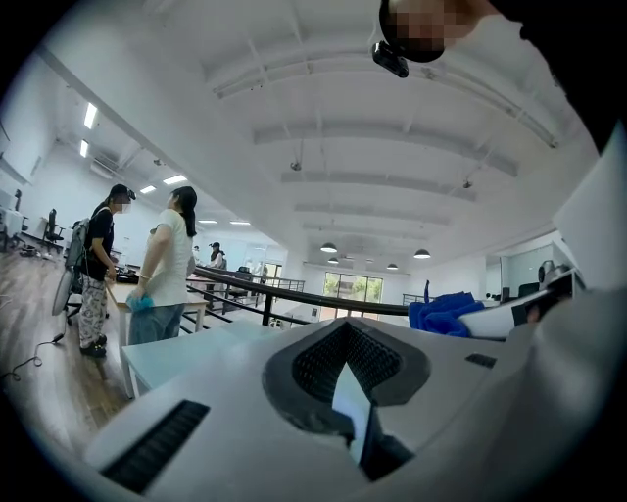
Operator: Which is nearer to the camera, would you say: the spot at (292, 211) or the spot at (347, 147)? Answer in a sentence.
Robot: The spot at (347, 147) is in front.
Operator: How far away from the viewer does the spot at (406, 231) sit, in metres? A rough figure will do. Tell me briefly.
Robot: Estimated at 5.2 metres.
Operator: camera to the spot at (307, 208) distance pls
I need it in metres. A rough figure will do. Tell me briefly.
Robot: 5.2 metres or so.
Operator: does the spot at (257, 177) sit closer to the lens than the spot at (340, 255) does
Robot: yes
Operator: I need to know if the spot at (388, 174) is closer than 7 metres to the camera.
Robot: yes
